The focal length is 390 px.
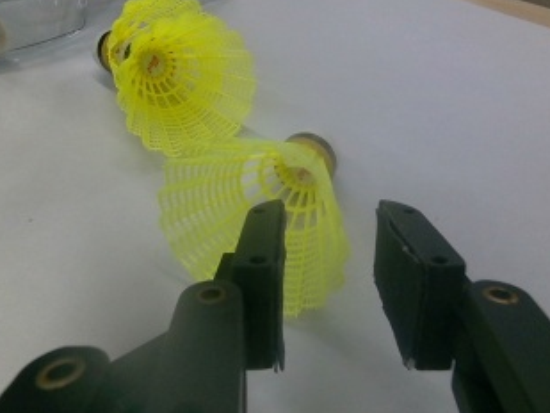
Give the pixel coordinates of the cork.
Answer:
(312, 150)

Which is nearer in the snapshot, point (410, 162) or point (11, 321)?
point (11, 321)

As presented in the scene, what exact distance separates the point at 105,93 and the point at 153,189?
92 millimetres

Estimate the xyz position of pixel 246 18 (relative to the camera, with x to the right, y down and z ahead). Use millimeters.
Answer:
(-22, -148, 305)

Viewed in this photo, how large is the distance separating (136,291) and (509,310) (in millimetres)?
125

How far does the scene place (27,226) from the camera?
0.168 metres

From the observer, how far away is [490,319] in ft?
0.196

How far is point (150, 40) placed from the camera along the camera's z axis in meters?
0.188

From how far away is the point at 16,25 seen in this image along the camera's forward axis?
261 mm

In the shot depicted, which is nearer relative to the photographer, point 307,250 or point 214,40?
point 307,250

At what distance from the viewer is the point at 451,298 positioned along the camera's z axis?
7.0 centimetres

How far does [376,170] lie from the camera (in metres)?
0.186

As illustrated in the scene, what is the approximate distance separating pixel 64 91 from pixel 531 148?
0.872 ft

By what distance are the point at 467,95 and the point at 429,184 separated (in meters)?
0.086

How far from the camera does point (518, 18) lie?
29.5 centimetres

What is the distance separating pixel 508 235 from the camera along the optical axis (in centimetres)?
15.6

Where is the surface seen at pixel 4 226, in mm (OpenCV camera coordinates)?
(-114, 9, 169)

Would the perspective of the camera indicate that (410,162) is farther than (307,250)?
Yes
